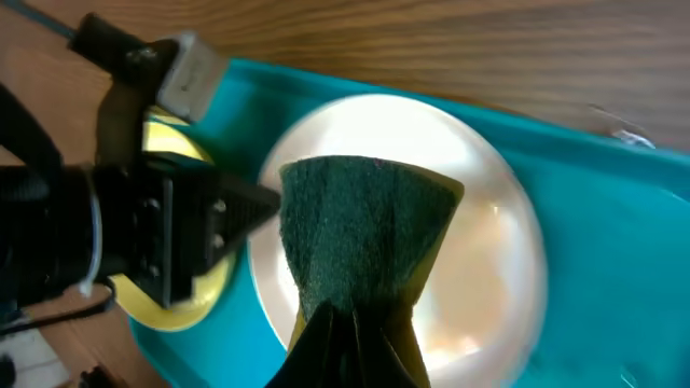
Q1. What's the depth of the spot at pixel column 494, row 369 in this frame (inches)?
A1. 7 inches, roughly.

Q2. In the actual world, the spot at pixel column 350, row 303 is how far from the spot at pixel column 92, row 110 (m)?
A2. Around 0.48 metres.

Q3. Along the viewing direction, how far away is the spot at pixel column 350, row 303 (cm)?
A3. Approximately 8 centimetres.

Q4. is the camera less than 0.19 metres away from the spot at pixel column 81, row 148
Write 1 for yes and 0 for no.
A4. 0

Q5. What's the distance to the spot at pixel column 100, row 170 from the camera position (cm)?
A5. Close to 16 centimetres.

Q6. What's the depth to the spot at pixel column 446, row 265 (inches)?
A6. 8 inches.

